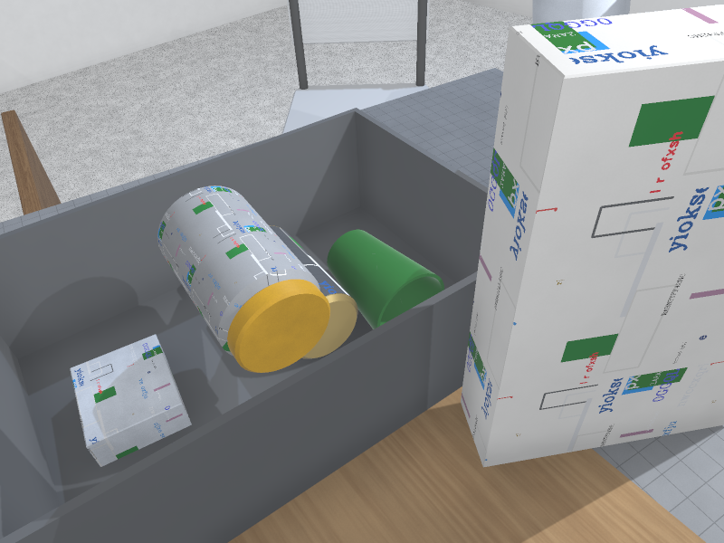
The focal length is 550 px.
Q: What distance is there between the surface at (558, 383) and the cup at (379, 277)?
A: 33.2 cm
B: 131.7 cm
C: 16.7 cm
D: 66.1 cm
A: C: 16.7 cm
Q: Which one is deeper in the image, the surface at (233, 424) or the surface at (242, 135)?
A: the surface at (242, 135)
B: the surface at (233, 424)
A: A: the surface at (242, 135)
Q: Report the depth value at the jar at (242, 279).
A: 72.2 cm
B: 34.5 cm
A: B: 34.5 cm
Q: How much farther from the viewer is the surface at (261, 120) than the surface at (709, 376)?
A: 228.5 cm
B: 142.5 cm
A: A: 228.5 cm
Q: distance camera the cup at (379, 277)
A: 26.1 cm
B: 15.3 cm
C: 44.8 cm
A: C: 44.8 cm
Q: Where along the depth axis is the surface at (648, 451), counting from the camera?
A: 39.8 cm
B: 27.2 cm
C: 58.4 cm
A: A: 39.8 cm
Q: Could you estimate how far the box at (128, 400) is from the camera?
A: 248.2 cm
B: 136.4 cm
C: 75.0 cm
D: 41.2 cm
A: D: 41.2 cm
